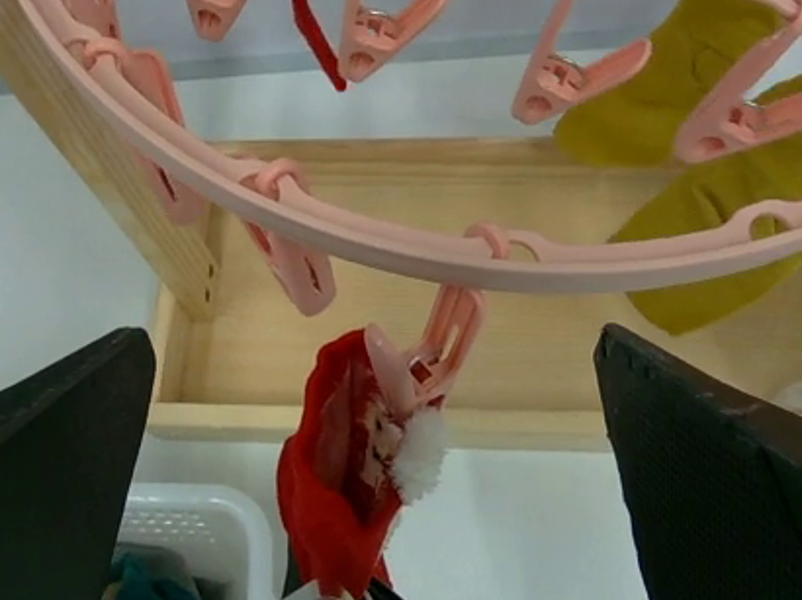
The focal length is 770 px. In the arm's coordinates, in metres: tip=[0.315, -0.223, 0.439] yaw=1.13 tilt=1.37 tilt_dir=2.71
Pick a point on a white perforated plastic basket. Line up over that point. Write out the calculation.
White perforated plastic basket: pixel (210, 524)
Where the gripper would land: (417, 571)
Error right in the image ~ -0.127 m
Error up in the image ~ 0.020 m
Image right, in the arm's axes = (cos(yaw), sin(yaw)) = (cos(1.13), sin(1.13)) = (0.427, 0.904)
Image up, in the arm's axes = (-sin(yaw), cos(yaw)) = (-0.904, 0.427)
Move = error right * image right + error up * image up = -0.127 * (0.427, 0.904) + 0.020 * (-0.904, 0.427) = (-0.072, -0.106) m
Goal = tip + move = (0.315, -0.223) + (-0.072, -0.106) = (0.243, -0.329) m
Length of the move = sqrt((-0.072)**2 + (-0.106)**2) = 0.128 m
Lined up already (within 0.02 m)? 0.128 >= 0.02, so no
